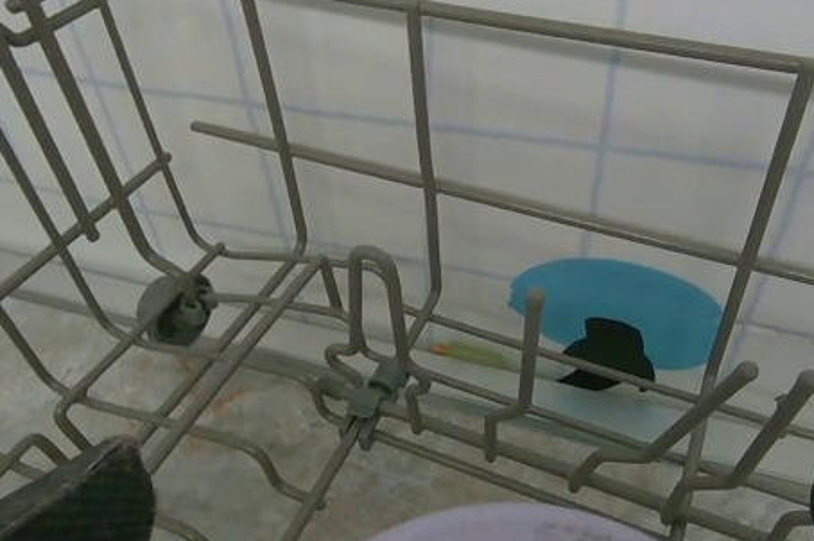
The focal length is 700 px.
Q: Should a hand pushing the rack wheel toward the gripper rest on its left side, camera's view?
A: Yes
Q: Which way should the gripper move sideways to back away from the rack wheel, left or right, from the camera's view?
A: Right
